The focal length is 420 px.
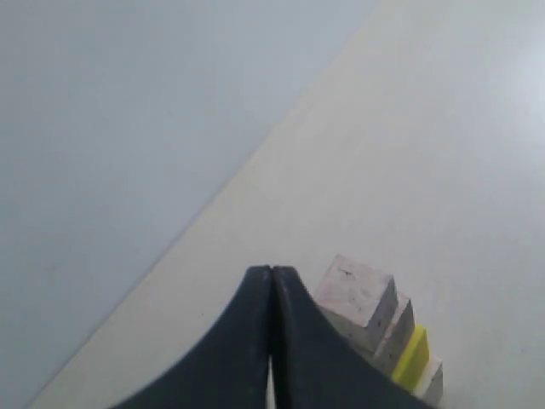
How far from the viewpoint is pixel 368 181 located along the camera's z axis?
0.595m

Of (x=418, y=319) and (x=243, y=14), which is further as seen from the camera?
(x=243, y=14)

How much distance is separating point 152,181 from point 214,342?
52.4 cm

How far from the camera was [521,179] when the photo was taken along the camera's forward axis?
0.525 meters

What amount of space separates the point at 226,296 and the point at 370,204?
0.229 meters

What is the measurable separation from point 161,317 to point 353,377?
0.544 m

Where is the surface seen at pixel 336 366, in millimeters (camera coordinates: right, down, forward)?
(11, 30, 70)

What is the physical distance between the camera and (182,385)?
63 millimetres

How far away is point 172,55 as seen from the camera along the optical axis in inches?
20.95

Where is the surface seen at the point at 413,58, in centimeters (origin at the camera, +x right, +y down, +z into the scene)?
(24.3, -21.7, 72.1)

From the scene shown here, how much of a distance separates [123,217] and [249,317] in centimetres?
51.2

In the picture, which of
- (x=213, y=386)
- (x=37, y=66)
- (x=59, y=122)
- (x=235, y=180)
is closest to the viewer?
(x=213, y=386)

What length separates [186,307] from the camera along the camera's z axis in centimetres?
56.3

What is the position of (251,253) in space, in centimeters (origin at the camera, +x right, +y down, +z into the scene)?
(-2.7, 9.4, 58.2)

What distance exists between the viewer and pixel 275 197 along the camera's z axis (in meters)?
0.630

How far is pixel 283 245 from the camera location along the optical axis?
0.573m

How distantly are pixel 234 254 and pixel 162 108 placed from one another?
0.221 meters

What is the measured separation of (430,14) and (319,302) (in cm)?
69.9

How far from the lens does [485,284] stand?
462 mm

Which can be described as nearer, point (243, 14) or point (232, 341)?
point (232, 341)

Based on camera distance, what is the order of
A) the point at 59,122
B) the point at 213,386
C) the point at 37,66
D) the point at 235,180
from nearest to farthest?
1. the point at 213,386
2. the point at 37,66
3. the point at 59,122
4. the point at 235,180

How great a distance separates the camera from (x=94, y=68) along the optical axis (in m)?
0.465

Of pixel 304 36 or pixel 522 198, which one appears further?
pixel 304 36
